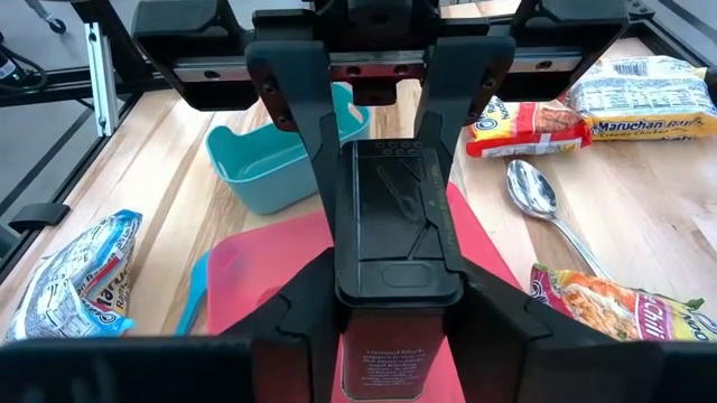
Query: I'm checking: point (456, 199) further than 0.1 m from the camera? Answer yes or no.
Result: Yes
